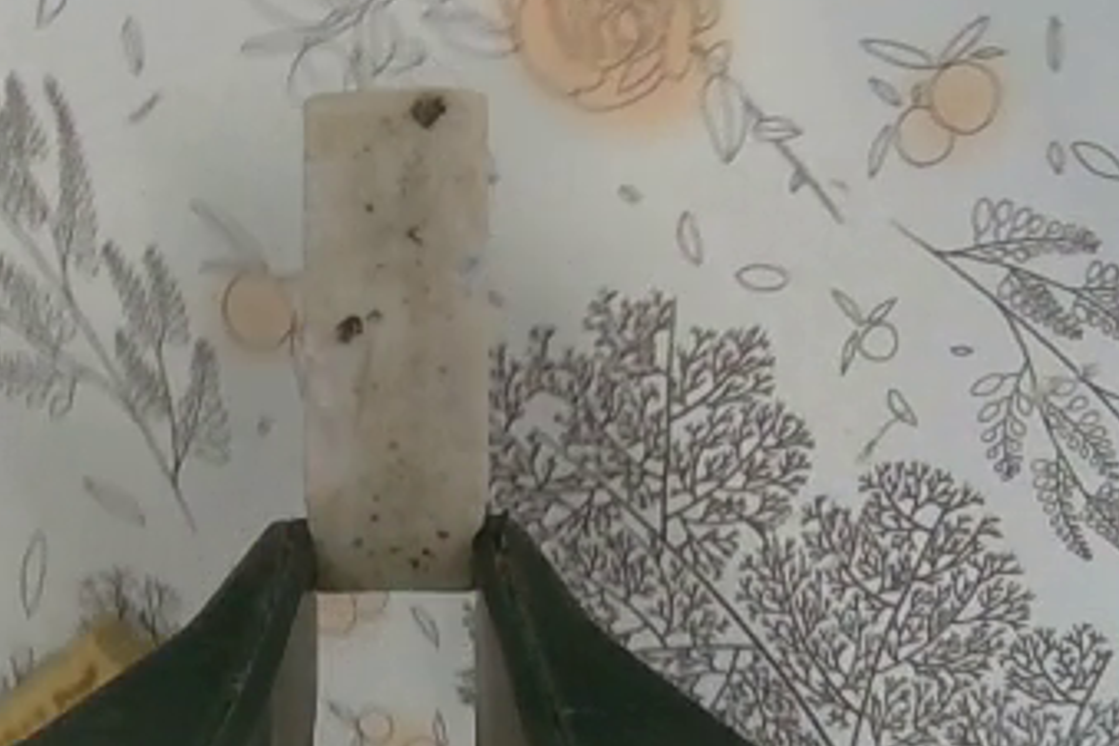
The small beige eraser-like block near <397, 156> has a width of 2.0 centimetres.
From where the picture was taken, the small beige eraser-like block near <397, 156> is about 13.7 centimetres away.
